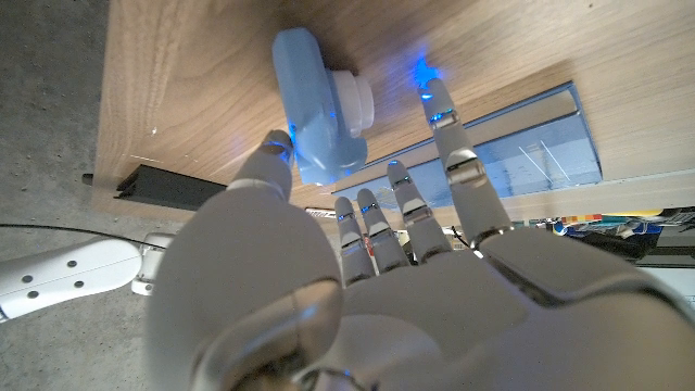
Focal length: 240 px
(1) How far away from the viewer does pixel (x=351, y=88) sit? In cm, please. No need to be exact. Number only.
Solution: 12
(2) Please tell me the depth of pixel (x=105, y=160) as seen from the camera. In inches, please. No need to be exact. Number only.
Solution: 11
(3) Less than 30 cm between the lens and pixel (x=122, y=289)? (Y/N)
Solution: N
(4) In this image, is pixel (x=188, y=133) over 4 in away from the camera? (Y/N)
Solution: Y
